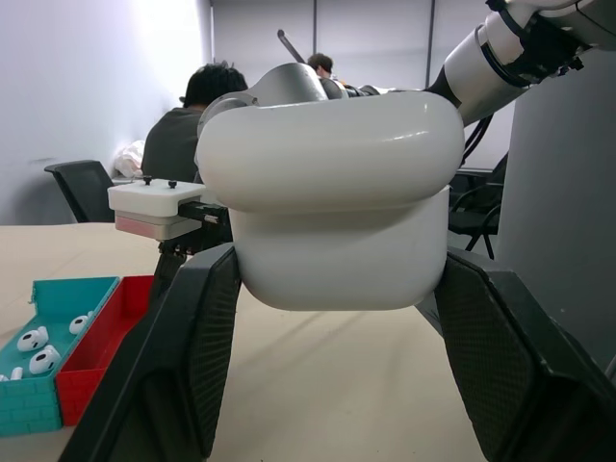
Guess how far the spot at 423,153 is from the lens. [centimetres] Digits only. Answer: 7.0
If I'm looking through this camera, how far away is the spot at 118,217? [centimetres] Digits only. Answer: 22.6
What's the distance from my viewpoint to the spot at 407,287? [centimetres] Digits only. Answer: 8.6
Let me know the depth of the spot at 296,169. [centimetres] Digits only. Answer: 7.3
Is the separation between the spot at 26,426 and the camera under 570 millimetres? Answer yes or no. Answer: Yes
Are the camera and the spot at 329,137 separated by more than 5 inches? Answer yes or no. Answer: No
